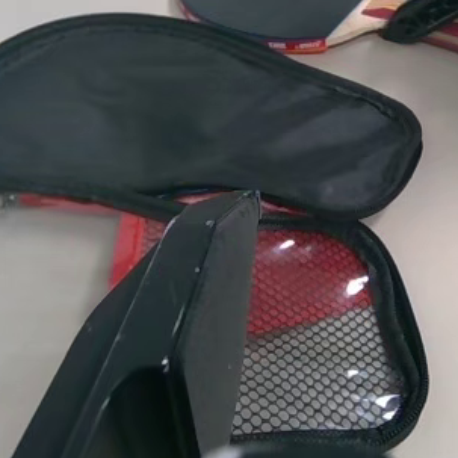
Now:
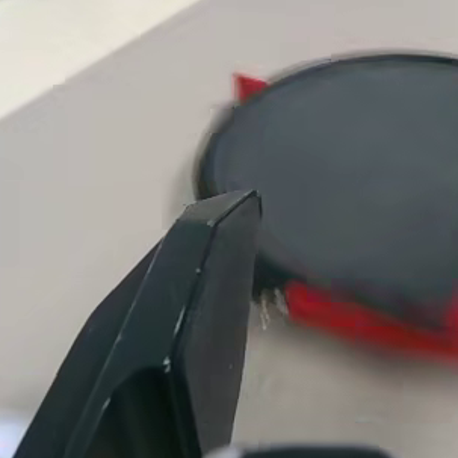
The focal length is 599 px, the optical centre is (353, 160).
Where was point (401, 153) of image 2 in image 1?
[118, 84]
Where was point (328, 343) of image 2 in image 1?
[56, 214]
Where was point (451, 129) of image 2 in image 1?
[159, 64]
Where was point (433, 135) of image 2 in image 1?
[144, 69]
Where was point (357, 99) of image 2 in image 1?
[84, 48]
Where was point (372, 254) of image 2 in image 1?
[89, 152]
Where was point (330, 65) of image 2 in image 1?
[62, 25]
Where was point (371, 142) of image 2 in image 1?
[94, 79]
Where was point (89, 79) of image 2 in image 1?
out of view
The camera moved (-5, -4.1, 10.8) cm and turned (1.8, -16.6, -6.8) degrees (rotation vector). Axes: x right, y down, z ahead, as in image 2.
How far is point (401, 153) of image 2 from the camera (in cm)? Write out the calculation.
In image 1: (118, 84)
Lens distortion: small
Without the rotation = (118, 84) rotated by (-1.8, 16.6, 6.8) degrees = (311, 92)
Shift in x = 311 - 401 = -90 px
Pixels from centre = 311 - 353 = -42 px
Depth = (focal length * move right - pixels from centre * move ahead) / shift = (599 * (-5) - (-42) * 10.8) / (-90) = (-2995 - (-453.6)) / (-90) = -2541.4 / (-90) = 28.2 cm
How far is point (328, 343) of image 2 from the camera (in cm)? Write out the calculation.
In image 1: (56, 214)
Lens distortion: small
Without the rotation = (56, 214) rotated by (-1.8, 16.6, 6.8) degrees = (244, 205)
Shift in y = 205 - 343 = -138 px
Pixels from centre = 205 - 160 = 45 px
Depth = (focal length * move down - pixels from centre * move ahead) / shift = (599 * (-4.1) - 45 * 10.8) / (-138) = (-2455.9 - 486) / (-138) = -2941.9 / (-138) = 21.3 cm
